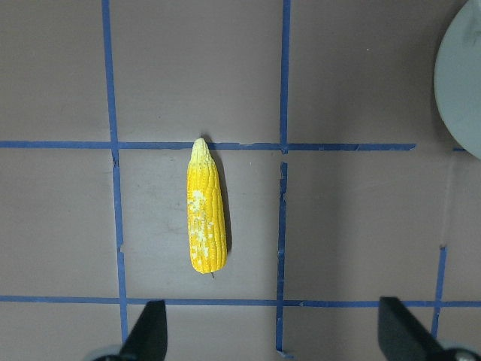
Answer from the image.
The estimated length of the corn is 181 mm.
The span of the corn from edge to edge is 47 mm.
Relative to the camera, the corn sits at a depth of 464 mm.
